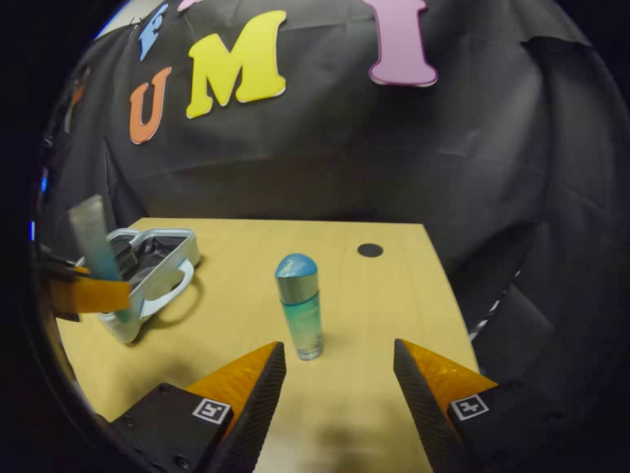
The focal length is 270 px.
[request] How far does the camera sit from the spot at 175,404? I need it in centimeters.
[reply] 6.6 cm
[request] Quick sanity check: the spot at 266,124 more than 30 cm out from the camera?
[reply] yes
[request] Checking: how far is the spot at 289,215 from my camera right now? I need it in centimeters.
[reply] 76.8 cm
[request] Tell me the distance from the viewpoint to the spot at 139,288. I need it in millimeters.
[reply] 341 mm
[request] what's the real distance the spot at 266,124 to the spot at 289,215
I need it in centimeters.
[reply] 30.0 cm
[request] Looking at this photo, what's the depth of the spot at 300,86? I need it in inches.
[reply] 22.3 in
